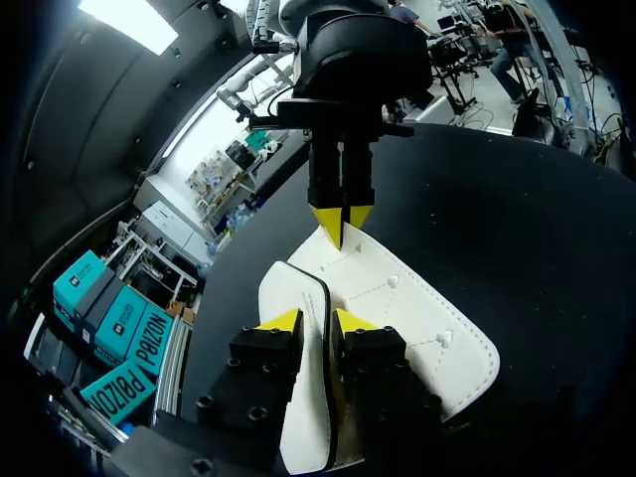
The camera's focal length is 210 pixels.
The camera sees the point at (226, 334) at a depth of 1.0 ft.
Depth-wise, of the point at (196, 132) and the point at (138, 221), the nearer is the point at (138, 221).
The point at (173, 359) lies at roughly 2.0 ft from the camera.
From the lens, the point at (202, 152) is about 13.6 ft away.
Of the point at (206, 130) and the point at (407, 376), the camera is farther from the point at (206, 130).
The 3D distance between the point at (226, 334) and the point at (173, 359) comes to 2.0 ft.
